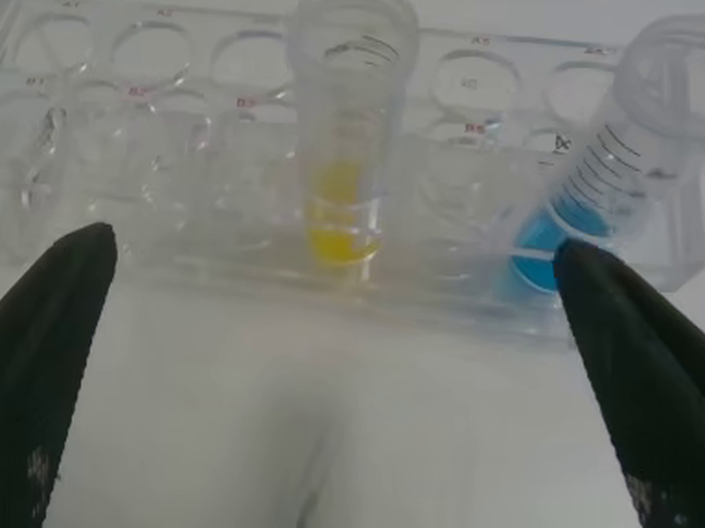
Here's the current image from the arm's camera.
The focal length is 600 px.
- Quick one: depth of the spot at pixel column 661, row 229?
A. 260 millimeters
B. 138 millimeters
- A
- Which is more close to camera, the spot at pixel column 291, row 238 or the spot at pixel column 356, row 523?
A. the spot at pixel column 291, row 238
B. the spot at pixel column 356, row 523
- B
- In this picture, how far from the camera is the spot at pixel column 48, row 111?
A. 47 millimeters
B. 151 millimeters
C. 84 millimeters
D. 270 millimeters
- D
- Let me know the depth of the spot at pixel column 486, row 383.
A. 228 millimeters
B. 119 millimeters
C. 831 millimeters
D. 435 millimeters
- A
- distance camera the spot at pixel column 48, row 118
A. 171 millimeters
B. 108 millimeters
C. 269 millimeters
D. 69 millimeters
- C
